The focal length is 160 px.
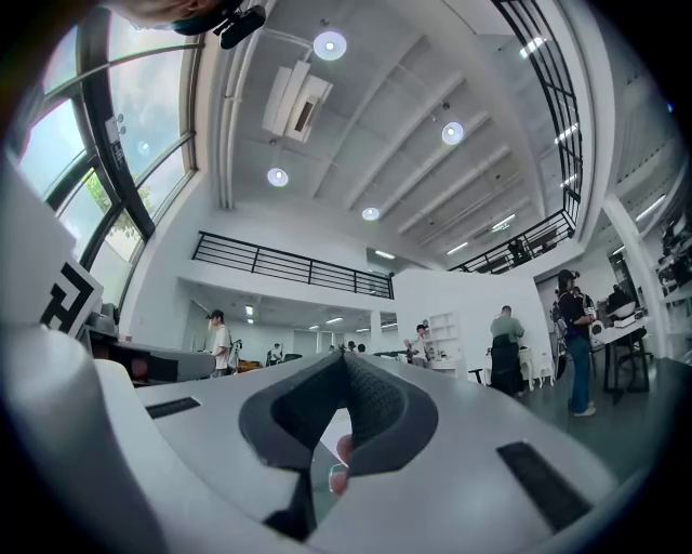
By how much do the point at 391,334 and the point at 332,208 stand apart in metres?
6.188

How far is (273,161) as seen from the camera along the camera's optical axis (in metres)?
3.835

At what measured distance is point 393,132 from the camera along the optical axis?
3.504 metres

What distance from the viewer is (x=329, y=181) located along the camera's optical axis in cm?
489.8

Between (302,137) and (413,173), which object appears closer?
(302,137)

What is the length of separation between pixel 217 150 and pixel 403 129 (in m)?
4.627

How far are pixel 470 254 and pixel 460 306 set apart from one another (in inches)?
208.33

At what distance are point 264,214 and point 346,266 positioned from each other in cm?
293.6

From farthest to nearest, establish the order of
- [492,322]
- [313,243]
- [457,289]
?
[313,243]
[457,289]
[492,322]

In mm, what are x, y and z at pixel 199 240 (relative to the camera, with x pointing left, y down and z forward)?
(3649, -833, 3199)

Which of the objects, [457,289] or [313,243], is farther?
[313,243]

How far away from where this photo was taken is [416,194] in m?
5.302

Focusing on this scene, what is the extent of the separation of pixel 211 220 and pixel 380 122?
5.105 meters

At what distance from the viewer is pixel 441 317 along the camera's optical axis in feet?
11.955

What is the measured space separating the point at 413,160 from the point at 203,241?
20.545 feet

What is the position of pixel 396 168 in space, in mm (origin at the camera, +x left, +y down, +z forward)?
(-1536, -3342, 4528)

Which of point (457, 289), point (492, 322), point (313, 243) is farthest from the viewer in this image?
point (313, 243)

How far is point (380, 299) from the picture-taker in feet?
16.361

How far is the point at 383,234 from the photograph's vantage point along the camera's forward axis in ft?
21.391

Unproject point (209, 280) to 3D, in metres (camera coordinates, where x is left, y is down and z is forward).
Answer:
(2.974, 0.136, 2.923)

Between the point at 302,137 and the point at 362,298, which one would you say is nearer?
the point at 302,137

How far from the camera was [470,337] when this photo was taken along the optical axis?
9.740 ft

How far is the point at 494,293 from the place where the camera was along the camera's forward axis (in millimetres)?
2782
